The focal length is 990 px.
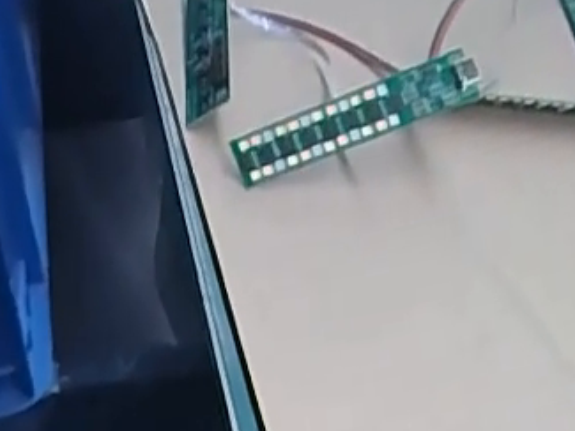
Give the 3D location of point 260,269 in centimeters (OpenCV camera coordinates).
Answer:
(-0.9, 1.7, 31.7)

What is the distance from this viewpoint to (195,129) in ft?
1.16

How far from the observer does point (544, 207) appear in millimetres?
344

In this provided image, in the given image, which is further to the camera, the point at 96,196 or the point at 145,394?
the point at 96,196

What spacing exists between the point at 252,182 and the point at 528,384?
0.358 ft

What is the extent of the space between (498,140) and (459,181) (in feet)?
0.09

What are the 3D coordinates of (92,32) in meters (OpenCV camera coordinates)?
(-0.143, -0.135, 0.717)

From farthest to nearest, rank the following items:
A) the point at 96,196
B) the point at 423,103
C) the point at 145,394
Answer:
the point at 96,196, the point at 145,394, the point at 423,103

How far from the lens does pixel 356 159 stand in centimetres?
34.0

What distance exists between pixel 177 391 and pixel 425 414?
23.2cm

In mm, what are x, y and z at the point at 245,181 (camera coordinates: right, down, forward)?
(-15, -12, 336)

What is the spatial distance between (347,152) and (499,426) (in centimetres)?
10.4

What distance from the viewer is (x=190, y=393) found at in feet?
1.62

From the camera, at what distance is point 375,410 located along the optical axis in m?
0.28

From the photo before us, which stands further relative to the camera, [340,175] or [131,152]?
[131,152]

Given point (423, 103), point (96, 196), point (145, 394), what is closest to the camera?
point (423, 103)

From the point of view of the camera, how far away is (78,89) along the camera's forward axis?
2.647ft

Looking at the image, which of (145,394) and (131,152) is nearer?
(145,394)

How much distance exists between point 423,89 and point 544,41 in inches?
4.25

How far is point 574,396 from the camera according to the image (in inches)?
11.63

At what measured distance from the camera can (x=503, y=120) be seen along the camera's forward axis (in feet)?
1.20

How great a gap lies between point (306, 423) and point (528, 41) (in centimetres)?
21.2

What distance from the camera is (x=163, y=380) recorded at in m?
0.49
